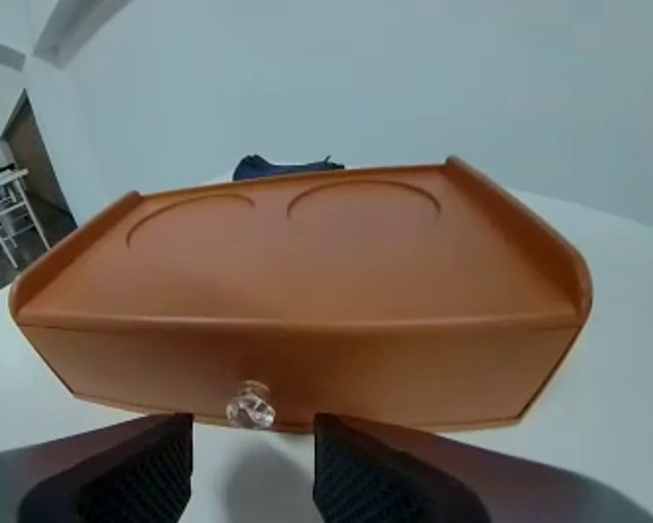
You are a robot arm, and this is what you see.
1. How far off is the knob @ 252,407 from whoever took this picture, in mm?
97 millimetres
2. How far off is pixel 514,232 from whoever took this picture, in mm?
129 millimetres
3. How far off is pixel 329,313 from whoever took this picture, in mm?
98 millimetres
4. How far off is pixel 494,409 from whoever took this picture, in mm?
115 millimetres
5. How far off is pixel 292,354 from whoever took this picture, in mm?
98 millimetres
